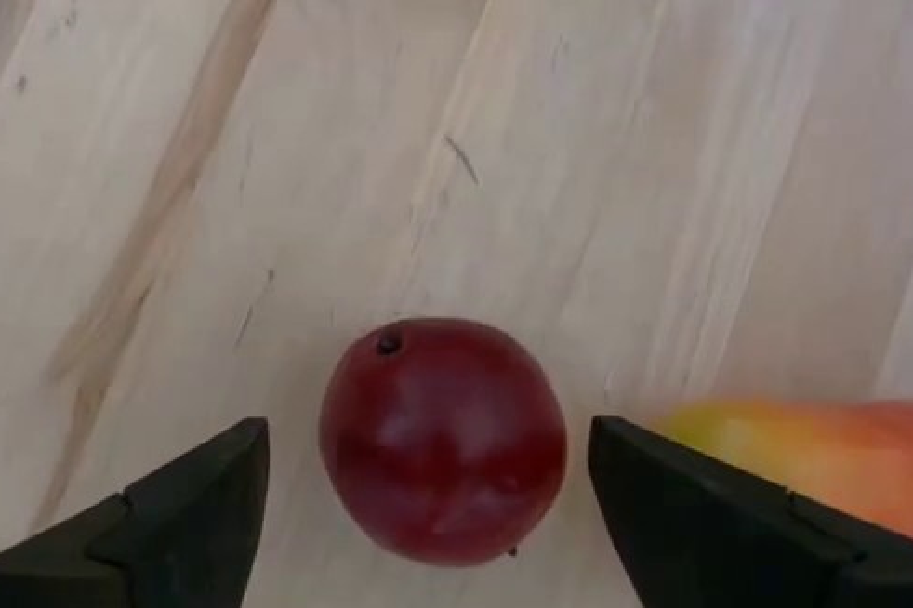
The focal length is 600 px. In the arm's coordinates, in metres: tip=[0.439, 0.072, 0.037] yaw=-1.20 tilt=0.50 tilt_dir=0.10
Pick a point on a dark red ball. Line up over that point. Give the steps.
Dark red ball: at (443, 421)
Spot straight below the gripper: (428, 438)
Offset right in the picture ≈ 0.001 m
Offset up in the picture ≈ 0.004 m
Picture right, in the arm's axes = (cos(yaw), sin(yaw)) = (cos(-1.20), sin(-1.20)) = (0.362, -0.932)
Picture up, in the arm's axes = (-sin(yaw), cos(yaw)) = (0.932, 0.362)
Move = offset right * picture right + offset up * picture up = 0.001 * (0.362, -0.932) + 0.004 * (0.932, 0.362) = (0.004, 0.001) m
New position = tip + move = (0.439, 0.072) + (0.004, 0.001) = (0.443, 0.073) m
Distance to move = sqrt(0.004^2 + 0.001^2) = 0.004 m
Lined up before moving (within 0.02 m)? 0.004 < 0.02, so yes
